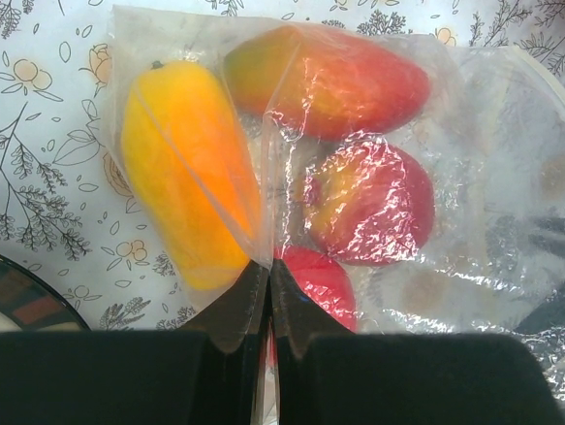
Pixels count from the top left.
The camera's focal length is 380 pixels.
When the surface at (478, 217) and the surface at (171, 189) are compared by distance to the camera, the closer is the surface at (171, 189).
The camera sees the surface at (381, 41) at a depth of 23.3 centimetres.
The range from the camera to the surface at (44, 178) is 20.3 centimetres.
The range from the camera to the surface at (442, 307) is 31.5 centimetres.
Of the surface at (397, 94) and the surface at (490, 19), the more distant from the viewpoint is the surface at (490, 19).
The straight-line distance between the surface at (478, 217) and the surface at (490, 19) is 14.2 centimetres.
